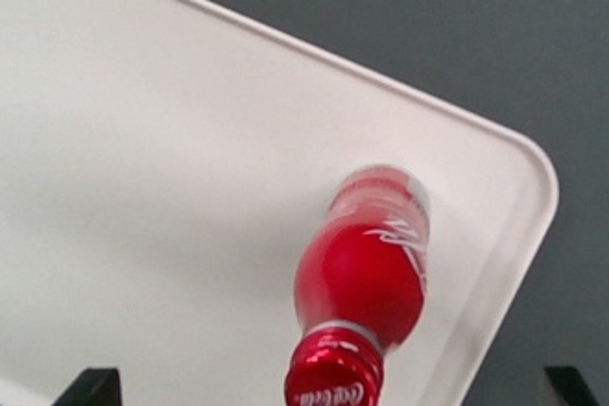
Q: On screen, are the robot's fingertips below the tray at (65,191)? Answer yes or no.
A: Yes
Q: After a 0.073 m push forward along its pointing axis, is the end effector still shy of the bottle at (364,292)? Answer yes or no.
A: No
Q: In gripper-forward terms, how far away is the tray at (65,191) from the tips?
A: Approx. 21 cm
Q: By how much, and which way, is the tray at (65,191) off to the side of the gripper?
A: Left 15 cm
